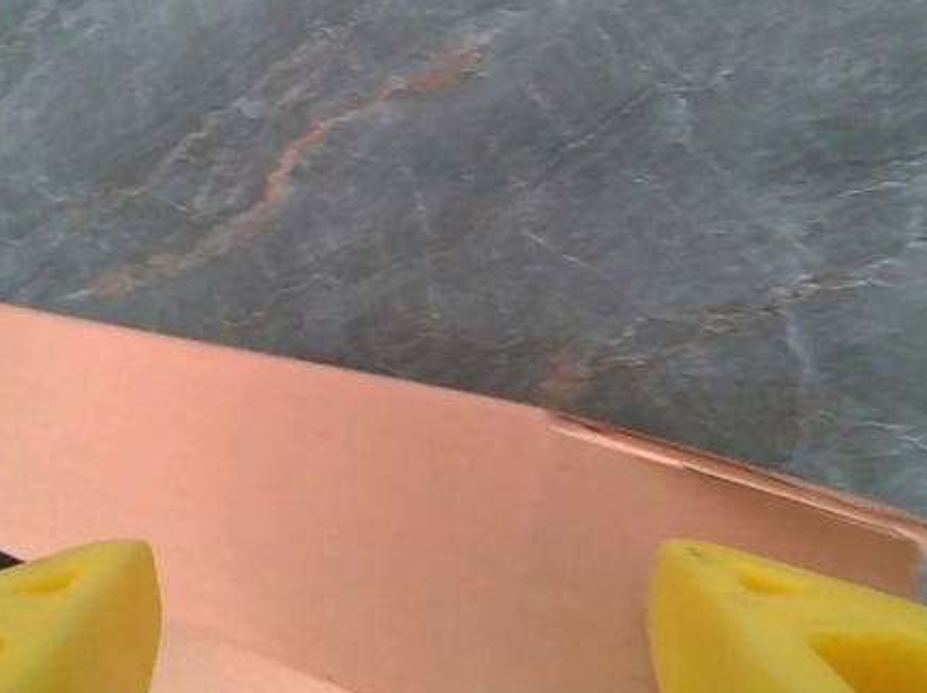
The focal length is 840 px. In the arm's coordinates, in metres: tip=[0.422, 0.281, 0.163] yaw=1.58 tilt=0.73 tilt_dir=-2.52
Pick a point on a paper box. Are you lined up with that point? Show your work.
Paper box: pixel (403, 567)
Spot straight below the gripper: (443, 557)
Offset right in the image: about -0.005 m
Offset up in the image: about -0.002 m
Image right, in the arm's axes = (cos(yaw), sin(yaw)) = (cos(1.58), sin(1.58)) = (-0.009, 1.000)
Image up, in the arm's axes = (-sin(yaw), cos(yaw)) = (-1.000, -0.009)
Move = offset right * image right + offset up * image up = -0.005 * (-0.009, 1.000) + (-0.002) * (-1.000, -0.009) = (0.002, -0.005) m
Goal = tip + move = (0.422, 0.281) + (0.002, -0.005) = (0.424, 0.276) m
Distance to move = sqrt(0.002^2 + (-0.005)^2) = 0.005 m
Lined up (within 0.02 m)? 0.005 < 0.02, so yes
